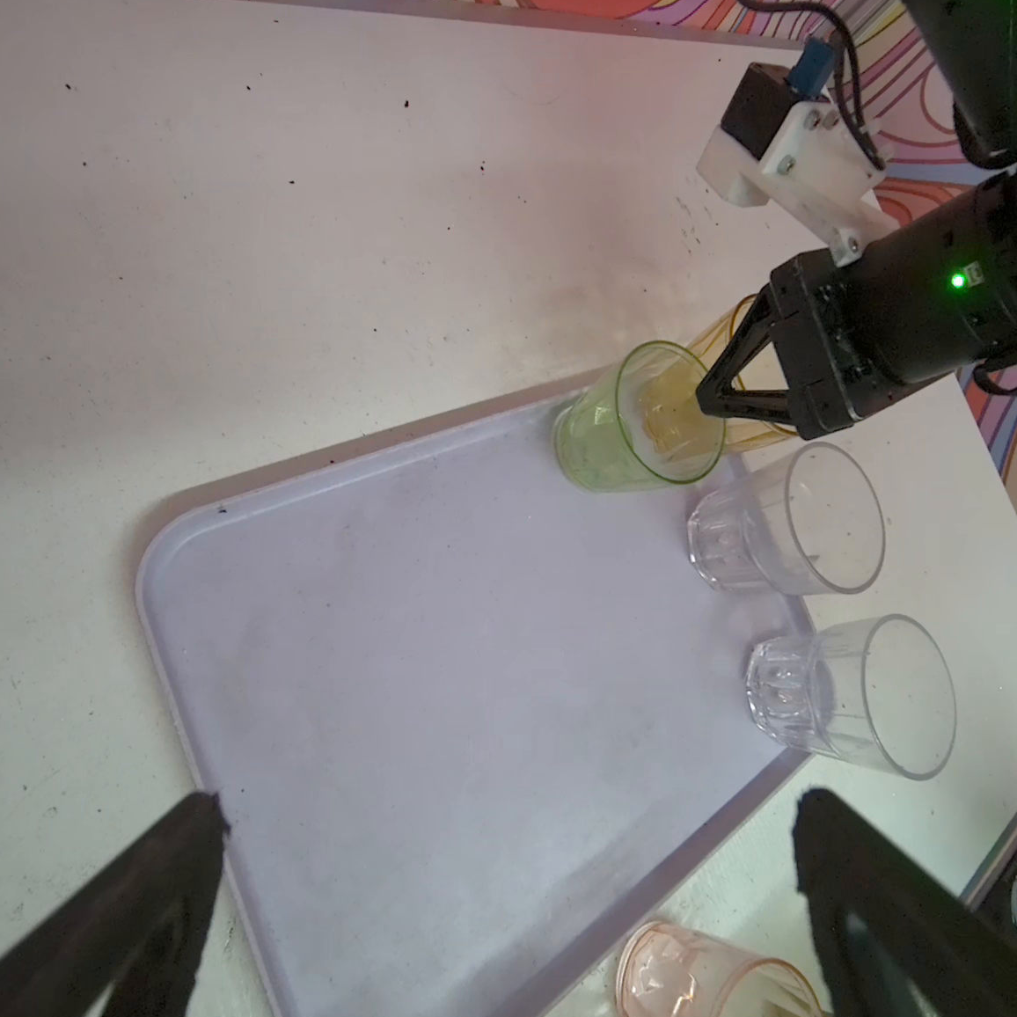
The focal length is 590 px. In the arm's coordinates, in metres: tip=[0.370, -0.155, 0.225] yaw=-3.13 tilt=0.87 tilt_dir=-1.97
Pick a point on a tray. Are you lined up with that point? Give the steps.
Tray: pixel (447, 647)
Spot straight below the gripper: (307, 745)
Gap right in the image ≈ 0.068 m
Gap up in the image ≈ 0.043 m
Image right, in the arm's axes = (cos(yaw), sin(yaw)) = (cos(-3.13), sin(-3.13)) = (-1.000, -0.012)
Image up, in the arm's axes = (-sin(yaw), cos(yaw)) = (0.012, -1.000)
Move = gap right · image right + gap up · image up = 0.068 · (-1.000, -0.012) + 0.043 · (0.012, -1.000) = (-0.067, -0.044) m
Goal = tip + move = (0.370, -0.155) + (-0.067, -0.044) = (0.303, -0.199) m
Distance to move = √((-0.067)² + (-0.044)²) = 0.080 m
Lined up (within 0.02 m)? 0.080 ≥ 0.02, so no
